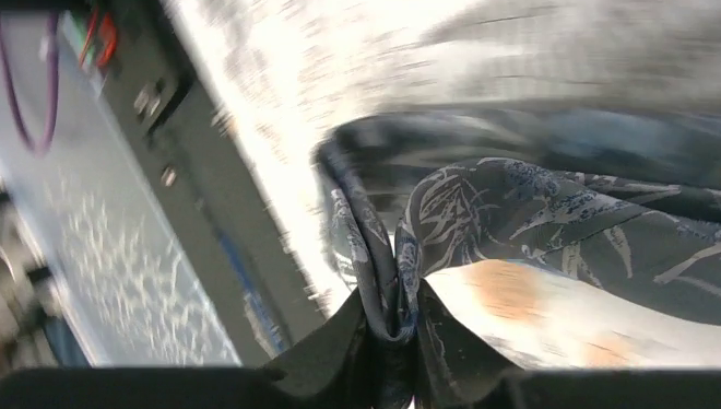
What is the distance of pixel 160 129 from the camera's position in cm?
31.4

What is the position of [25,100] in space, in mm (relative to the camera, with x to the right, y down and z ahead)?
(-310, -96, 465)

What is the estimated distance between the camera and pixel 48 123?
418 millimetres

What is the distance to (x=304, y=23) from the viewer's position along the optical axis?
204 mm

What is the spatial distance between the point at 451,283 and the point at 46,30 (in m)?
0.366

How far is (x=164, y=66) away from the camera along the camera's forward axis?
0.273m

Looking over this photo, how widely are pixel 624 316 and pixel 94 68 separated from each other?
0.355m

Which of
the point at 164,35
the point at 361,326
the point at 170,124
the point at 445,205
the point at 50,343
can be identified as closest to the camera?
the point at 361,326

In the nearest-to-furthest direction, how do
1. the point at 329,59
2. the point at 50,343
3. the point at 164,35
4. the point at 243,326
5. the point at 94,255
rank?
the point at 329,59, the point at 164,35, the point at 243,326, the point at 94,255, the point at 50,343

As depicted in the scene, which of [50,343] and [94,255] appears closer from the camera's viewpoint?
[94,255]

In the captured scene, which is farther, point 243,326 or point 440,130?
point 243,326

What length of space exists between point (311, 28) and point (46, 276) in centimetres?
60.7

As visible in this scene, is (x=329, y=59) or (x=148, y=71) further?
(x=148, y=71)

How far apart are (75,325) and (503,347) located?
2.104 ft

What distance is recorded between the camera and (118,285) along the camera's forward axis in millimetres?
475

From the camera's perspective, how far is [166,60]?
0.272 metres

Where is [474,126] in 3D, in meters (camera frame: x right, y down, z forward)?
(0.041, -0.027, 0.165)

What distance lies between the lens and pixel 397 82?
18.3 cm

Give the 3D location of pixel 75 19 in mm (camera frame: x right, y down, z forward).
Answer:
(-170, -111, 301)

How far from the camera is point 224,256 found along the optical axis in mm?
314

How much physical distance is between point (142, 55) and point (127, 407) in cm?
29.3

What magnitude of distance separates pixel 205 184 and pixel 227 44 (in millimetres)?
92

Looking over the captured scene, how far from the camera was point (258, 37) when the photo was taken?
227 mm
